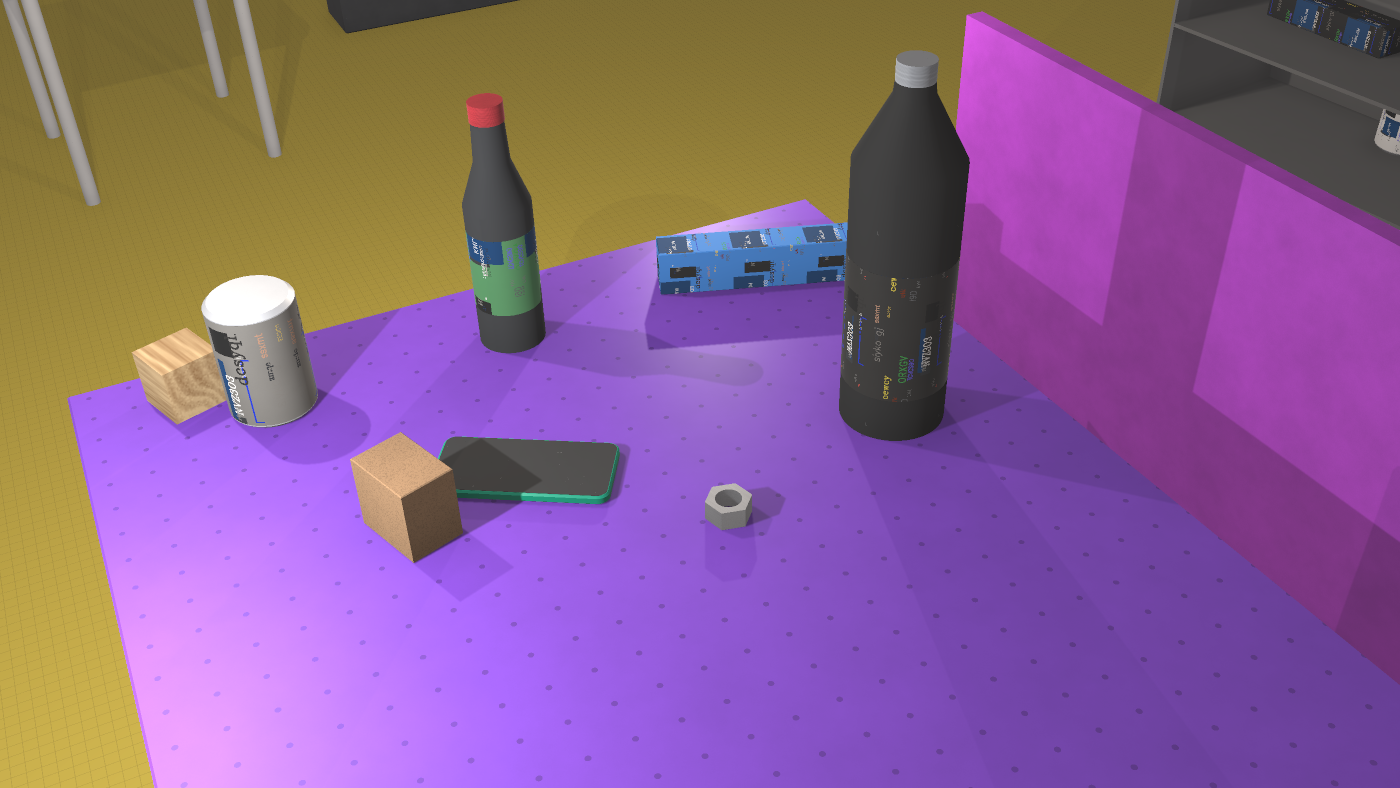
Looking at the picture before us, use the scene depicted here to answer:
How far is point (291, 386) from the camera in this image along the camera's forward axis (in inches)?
44.84

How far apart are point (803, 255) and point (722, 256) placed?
0.078m

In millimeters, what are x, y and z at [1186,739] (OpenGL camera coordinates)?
(309, -219, -868)

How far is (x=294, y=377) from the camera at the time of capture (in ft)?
3.734

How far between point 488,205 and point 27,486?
1269 millimetres

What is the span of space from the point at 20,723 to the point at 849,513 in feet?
3.902

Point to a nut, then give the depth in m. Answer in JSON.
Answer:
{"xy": [728, 514], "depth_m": 1.029}

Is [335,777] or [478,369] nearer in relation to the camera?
[335,777]

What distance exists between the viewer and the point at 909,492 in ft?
3.505

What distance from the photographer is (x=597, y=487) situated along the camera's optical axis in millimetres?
1069

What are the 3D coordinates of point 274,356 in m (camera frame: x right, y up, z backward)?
(-0.346, 0.031, -1.115)

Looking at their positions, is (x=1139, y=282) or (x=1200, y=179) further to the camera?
(x=1139, y=282)

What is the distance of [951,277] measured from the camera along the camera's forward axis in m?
1.048

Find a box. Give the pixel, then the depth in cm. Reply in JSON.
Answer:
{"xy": [407, 496], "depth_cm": 98.1}

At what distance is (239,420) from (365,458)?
19.8cm

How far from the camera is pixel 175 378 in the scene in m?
1.141

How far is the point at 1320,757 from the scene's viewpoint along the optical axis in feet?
2.805

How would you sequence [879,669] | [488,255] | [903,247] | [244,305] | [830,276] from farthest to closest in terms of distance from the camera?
[830,276] > [488,255] > [244,305] > [903,247] > [879,669]

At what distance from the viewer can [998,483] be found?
42.32 inches
